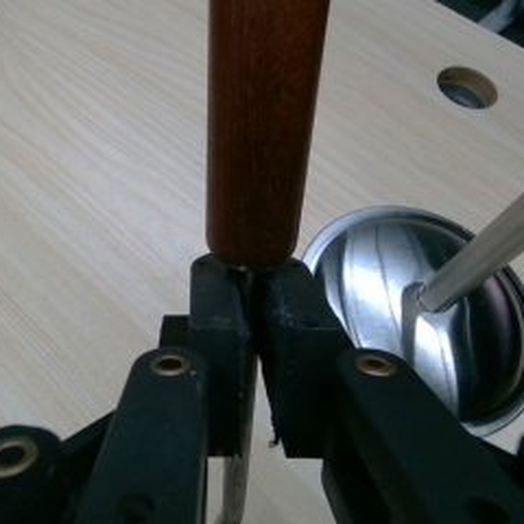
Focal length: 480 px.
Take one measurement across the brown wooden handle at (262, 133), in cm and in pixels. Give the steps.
Actual span ≈ 1.7 cm
Opposite edges: (207, 132), (310, 134)
Span in pixels = √((310 - 207)² + (134 - 132)²) = 103 px
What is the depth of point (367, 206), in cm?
31.8
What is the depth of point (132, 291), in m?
0.28
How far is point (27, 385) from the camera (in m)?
0.25
